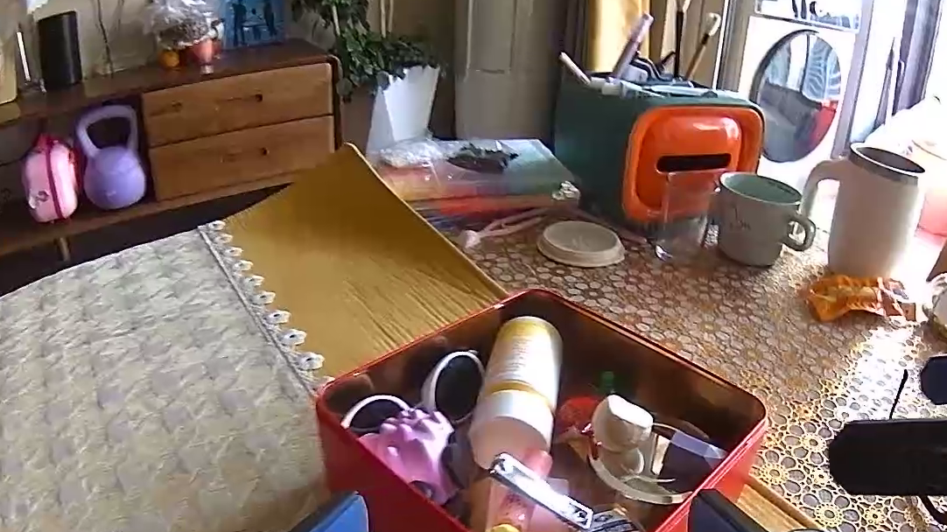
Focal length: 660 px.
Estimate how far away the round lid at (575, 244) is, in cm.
64.5
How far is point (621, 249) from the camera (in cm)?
63.2
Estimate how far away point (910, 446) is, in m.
0.151
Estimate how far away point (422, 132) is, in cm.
184.2
